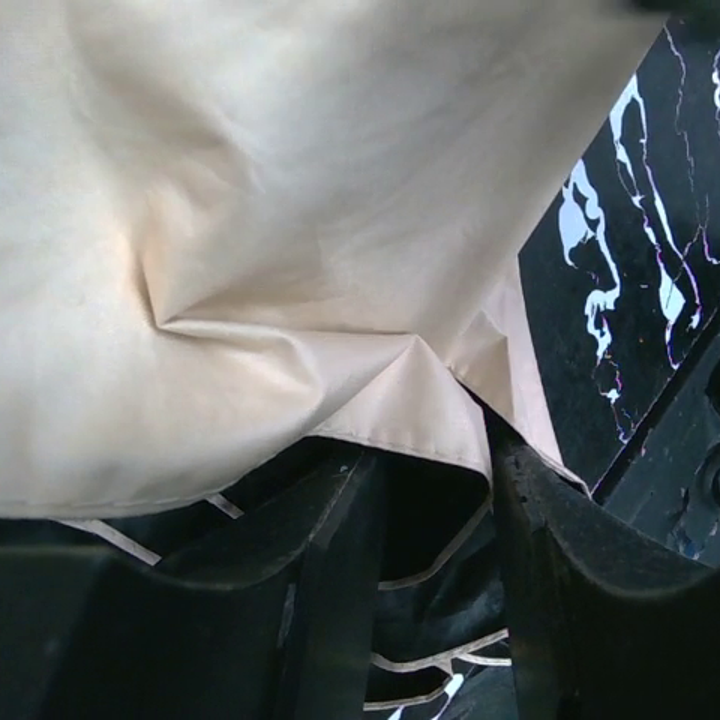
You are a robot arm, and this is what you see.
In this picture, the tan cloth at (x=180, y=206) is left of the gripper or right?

Left, that's it.

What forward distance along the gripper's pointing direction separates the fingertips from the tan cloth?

0.7 inches or so.

